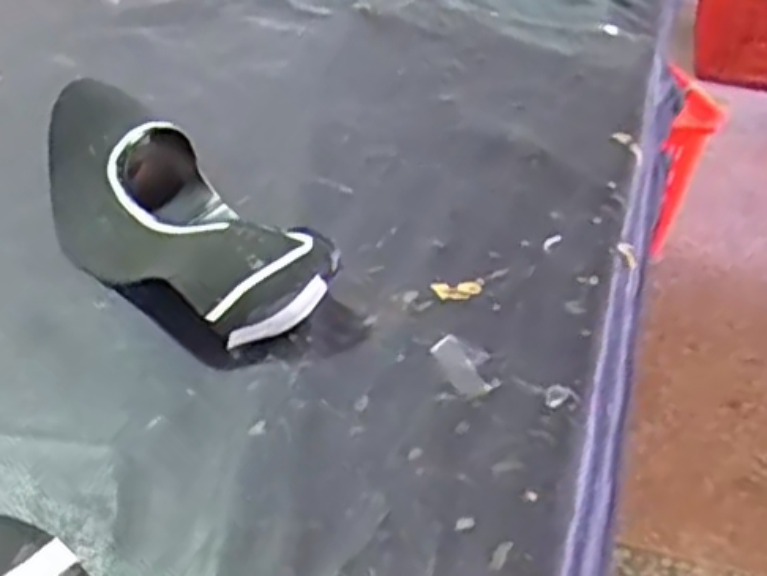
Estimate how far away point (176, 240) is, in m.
0.555
